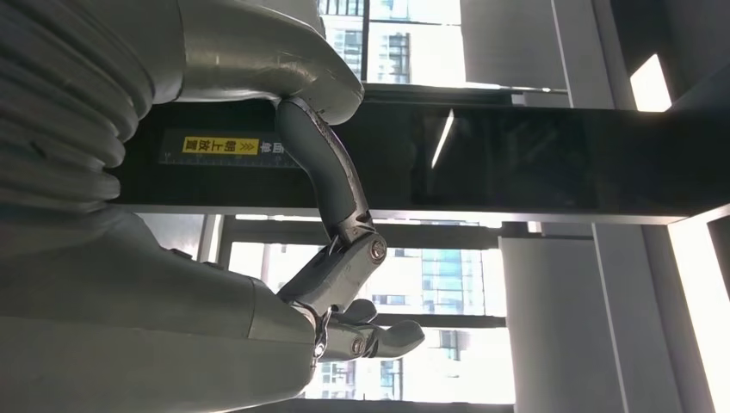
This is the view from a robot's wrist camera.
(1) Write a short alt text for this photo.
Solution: A grey robotic hand in front of a glossy black bar, with bright windows behind it.
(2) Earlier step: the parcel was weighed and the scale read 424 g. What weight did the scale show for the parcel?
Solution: 424 g
(3) Is the black column near column 534, row 155 further back in the scene than the surface at column 490, row 296? True or false?
Solution: False.
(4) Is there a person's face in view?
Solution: No, there isn't.
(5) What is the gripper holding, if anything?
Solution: The gripper doesn't appear to be holding anything.
